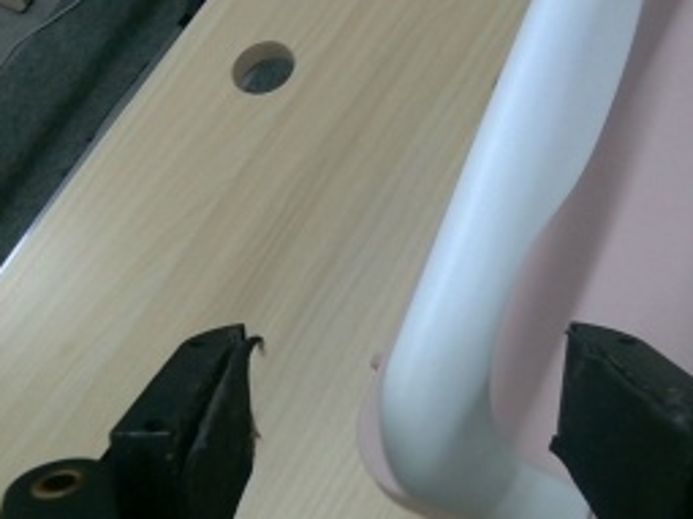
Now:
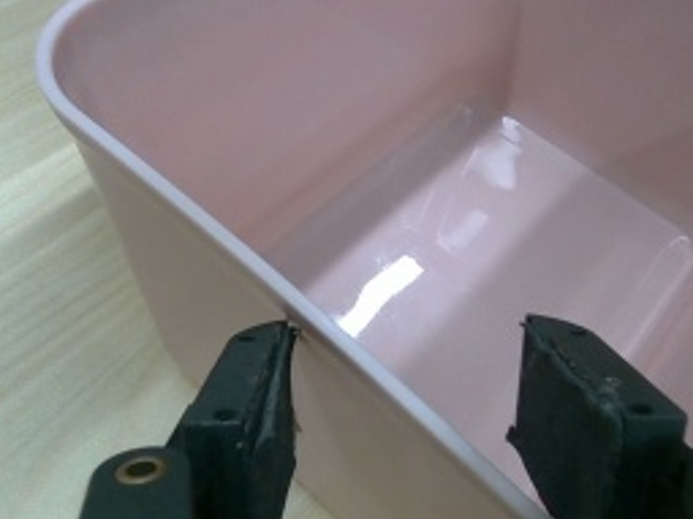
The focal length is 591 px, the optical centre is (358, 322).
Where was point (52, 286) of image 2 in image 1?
[325, 454]
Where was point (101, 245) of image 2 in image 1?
[343, 414]
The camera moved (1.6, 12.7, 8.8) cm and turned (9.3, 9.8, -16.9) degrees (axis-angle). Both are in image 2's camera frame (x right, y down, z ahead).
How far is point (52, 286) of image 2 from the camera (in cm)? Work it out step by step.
Same point in image 1: (325, 454)
Lens distortion: small
Without the rotation = (325, 454) rotated by (-9.3, -9.8, 16.9) degrees = (163, 532)
Shift in y = 532 - 286 = 246 px
Pixels from centre = 532 - 322 = 210 px
Depth = (focal length * move down - pixels from centre * move ahead) / shift = (591 * 12.7 - 210 * 8.8) / 246 = (7505.7 - 1848) / 246 = 5657.7 / 246 = 23.0 cm
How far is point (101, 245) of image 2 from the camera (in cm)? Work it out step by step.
Same point in image 1: (343, 414)
Lens distortion: small
Without the rotation = (343, 414) rotated by (-9.3, -9.8, 16.9) degrees = (196, 493)
Shift in y = 493 - 245 = 248 px
Pixels from centre = 493 - 322 = 171 px
Depth = (focal length * move down - pixels from centre * move ahead) / shift = (591 * 12.7 - 171 * 8.8) / 248 = (7505.7 - 1504.8) / 248 = 6000.9 / 248 = 24.2 cm
